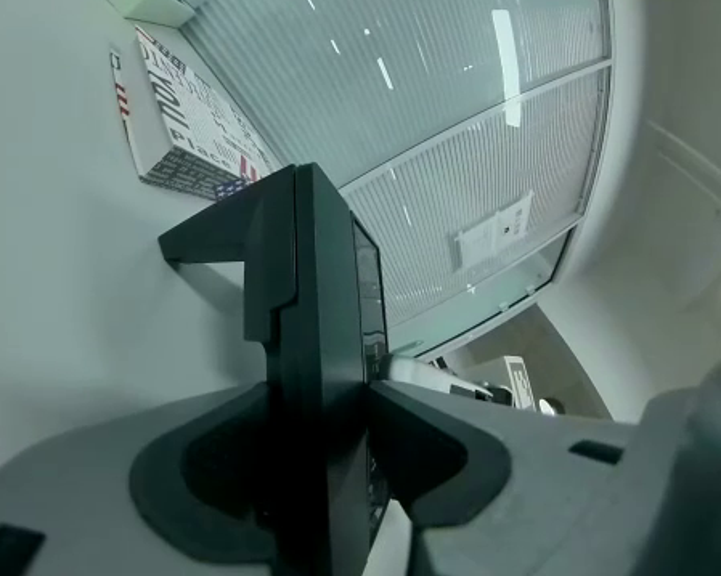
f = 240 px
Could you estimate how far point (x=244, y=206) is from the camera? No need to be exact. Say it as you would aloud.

Eleven centimetres

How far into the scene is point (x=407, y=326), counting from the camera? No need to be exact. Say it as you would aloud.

One hundred seventy-three centimetres

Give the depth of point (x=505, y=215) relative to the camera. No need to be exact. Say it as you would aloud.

One hundred seventeen centimetres

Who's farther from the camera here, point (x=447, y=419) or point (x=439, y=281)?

Point (x=439, y=281)

